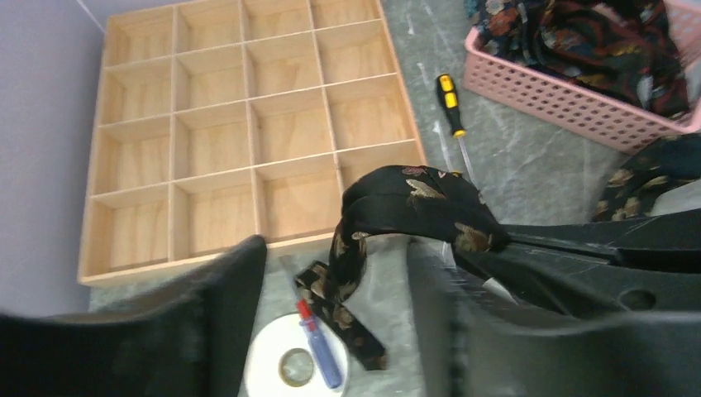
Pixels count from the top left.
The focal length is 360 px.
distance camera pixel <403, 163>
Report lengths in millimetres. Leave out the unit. 506
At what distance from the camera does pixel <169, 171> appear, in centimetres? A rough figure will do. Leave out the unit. 47
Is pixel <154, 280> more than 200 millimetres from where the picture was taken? yes
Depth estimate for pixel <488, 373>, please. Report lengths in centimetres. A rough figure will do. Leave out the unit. 6
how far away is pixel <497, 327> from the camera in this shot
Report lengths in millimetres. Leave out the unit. 60
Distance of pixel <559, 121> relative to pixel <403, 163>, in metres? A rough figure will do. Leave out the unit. 0.23
